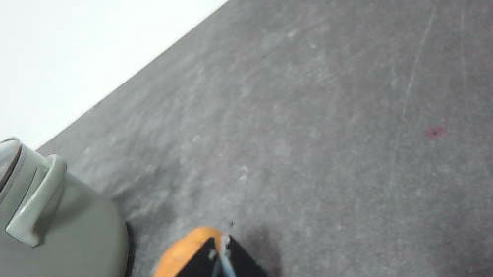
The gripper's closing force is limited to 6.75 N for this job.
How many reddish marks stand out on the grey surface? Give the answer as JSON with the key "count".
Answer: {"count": 1}
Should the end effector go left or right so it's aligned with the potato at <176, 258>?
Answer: left
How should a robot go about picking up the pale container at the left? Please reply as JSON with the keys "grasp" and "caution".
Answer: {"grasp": "hold it by the handle on its side", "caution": "keep it upright and move slowly in case there is something inside"}
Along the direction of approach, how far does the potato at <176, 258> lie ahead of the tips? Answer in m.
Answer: 0.098
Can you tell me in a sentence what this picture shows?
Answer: It shows a tilted, close-up view of a worn grey surface with a pale grey-green pot-like container with a handle at the left and a rounded orange object beside dark gripper tips at the bottom.
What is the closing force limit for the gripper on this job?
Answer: 6.75 N
